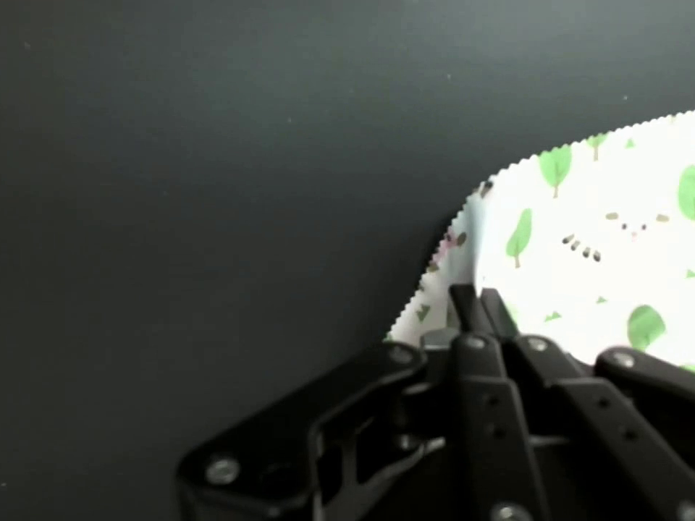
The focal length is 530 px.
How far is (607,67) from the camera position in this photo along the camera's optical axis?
0.617 ft

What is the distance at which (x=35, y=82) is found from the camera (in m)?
0.203

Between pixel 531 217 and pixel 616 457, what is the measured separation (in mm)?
113

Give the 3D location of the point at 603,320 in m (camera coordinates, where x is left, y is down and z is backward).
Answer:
(-0.093, 0.022, -0.187)

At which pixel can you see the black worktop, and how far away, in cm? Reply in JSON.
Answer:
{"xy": [167, 216], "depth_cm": 20.7}

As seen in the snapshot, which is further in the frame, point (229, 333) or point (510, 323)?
point (229, 333)

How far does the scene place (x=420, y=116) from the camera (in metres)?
0.195

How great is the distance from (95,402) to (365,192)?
13.9cm

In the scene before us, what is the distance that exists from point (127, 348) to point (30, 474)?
70mm

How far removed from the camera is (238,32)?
195 mm

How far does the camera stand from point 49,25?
0.199m

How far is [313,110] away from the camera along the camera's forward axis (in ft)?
0.647

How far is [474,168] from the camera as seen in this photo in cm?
19.7

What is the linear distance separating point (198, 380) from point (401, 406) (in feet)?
0.403

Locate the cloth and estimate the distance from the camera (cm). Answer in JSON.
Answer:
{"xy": [639, 276], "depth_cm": 18.7}

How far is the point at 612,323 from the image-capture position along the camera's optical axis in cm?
18.7

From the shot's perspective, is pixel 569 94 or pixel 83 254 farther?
pixel 83 254

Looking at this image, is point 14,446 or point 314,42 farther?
point 14,446

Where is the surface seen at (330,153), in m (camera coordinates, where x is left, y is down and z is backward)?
(0.006, -0.040, -0.199)
